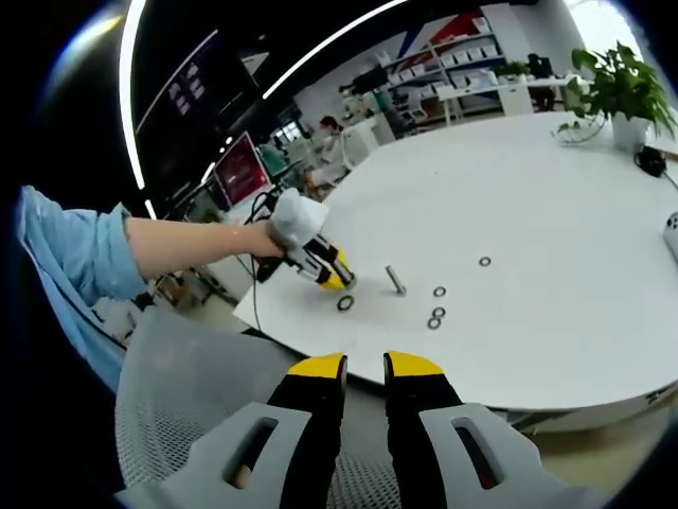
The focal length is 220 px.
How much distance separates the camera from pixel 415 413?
6.1 cm

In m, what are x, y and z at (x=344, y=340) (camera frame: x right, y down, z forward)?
(-0.015, 0.138, 0.340)

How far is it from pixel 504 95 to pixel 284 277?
3.135 m

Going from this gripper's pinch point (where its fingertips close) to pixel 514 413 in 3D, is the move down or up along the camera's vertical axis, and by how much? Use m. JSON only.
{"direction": "down", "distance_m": 0.113}

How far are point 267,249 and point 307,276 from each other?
82 millimetres

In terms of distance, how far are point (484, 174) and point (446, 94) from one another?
8.584ft

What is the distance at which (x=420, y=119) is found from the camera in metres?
3.819

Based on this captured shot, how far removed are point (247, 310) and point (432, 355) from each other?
52.2 centimetres

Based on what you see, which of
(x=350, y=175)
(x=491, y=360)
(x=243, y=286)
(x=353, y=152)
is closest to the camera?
(x=491, y=360)

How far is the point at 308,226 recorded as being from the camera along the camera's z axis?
0.306 m

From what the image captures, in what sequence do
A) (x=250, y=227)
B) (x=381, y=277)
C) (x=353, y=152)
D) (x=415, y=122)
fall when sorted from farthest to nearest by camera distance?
(x=415, y=122), (x=353, y=152), (x=381, y=277), (x=250, y=227)

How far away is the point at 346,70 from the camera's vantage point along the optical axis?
4.114m

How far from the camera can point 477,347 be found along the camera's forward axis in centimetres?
22.6

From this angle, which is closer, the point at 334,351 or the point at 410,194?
the point at 334,351

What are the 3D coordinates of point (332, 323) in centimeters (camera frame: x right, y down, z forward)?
(-3.9, 12.3, 38.3)

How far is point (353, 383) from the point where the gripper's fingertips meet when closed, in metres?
0.195

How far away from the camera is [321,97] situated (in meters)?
4.343

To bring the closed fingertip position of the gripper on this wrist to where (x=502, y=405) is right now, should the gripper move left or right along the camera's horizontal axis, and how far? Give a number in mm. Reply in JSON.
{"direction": "right", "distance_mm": 145}

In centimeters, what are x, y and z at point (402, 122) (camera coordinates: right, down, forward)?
(93.7, -259.3, 378.7)

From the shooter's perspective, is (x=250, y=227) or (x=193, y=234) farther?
(x=250, y=227)

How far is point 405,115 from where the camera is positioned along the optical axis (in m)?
3.769

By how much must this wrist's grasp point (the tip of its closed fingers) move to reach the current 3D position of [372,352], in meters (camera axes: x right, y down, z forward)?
(0.015, 0.085, 0.171)

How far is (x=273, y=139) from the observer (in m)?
4.546

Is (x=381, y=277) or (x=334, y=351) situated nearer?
(x=334, y=351)

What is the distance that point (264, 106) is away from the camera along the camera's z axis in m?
4.026

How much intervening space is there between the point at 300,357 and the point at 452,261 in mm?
323

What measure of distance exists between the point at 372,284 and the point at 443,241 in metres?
0.157
